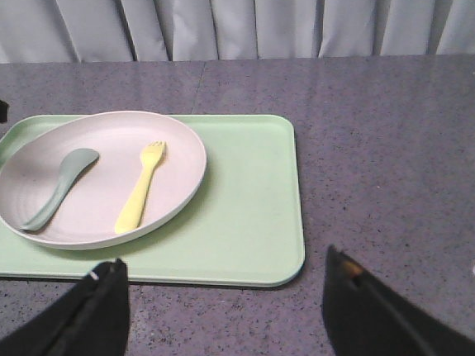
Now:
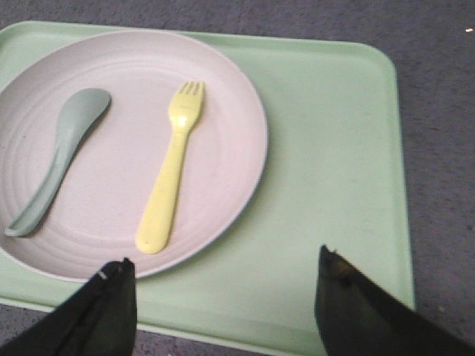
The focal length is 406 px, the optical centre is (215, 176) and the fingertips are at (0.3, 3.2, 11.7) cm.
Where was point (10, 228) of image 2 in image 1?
[24, 225]
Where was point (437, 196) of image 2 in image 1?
[323, 194]
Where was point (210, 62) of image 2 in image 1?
[170, 128]
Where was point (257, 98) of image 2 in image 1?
[201, 145]
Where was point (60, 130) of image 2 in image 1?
[62, 172]
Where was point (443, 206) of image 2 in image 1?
[327, 198]
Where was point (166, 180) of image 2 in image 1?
[137, 194]
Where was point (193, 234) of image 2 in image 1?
[155, 221]
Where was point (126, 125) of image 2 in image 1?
[110, 168]
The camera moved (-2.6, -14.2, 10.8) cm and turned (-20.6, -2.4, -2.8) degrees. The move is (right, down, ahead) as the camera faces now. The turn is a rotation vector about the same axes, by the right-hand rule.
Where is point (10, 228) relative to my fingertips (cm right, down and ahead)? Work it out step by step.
In image 1: (24, 225)
Lens distortion: small
Corrected for the turn = (24, 225) rotated by (20.6, 2.4, 2.8) degrees = (41, 68)
Disparity in y = 68 - 228 = -160 px
Pixels from centre = 68 - 176 = -108 px
Depth = (focal length * move down - pixels from centre * move ahead) / disparity = (406 * (-14.2) - (-108) * 10.8) / (-160) = (-5765.2 - (-1166.4)) / (-160) = -4598.8 / (-160) = 28.7 cm
Right of the camera = (x - centre x) * depth / focal length = (10 - 215) * 28.7 / 406 = -14.5 cm
Down from the camera = (y - centre y) * depth / focal length = (228 - 176) * 28.7 / 406 = 3.7 cm
From the fingertips = (right, down, depth) - fingertips = (-14.5, 3.7, 28.7) - (0.3, 3.2, 11.7) = (-14.8, 0.5, 17.0) cm
Is that point where the fingertips would close? no
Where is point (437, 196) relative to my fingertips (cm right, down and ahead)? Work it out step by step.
In image 1: (323, 194)
Lens distortion: small
Corrected for the turn = (323, 194) rotated by (20.6, 2.4, 2.8) degrees = (350, 49)
Disparity in y = 49 - 196 = -147 px
Pixels from centre = 49 - 176 = -127 px
Depth = (focal length * move down - pixels from centre * move ahead) / disparity = (406 * (-14.2) - (-127) * 10.8) / (-147) = (-5765.2 - (-1371.6)) / (-147) = -4393.6 / (-147) = 29.9 cm
Right of the camera ~ 16.2 cm
Down from the camera ~ 1.5 cm
From the fingertips = (right, down, depth) - fingertips = (16.2, 1.5, 29.9) - (0.3, 3.2, 11.7) = (15.9, -1.7, 18.2) cm
Is that point where the fingertips would close? no
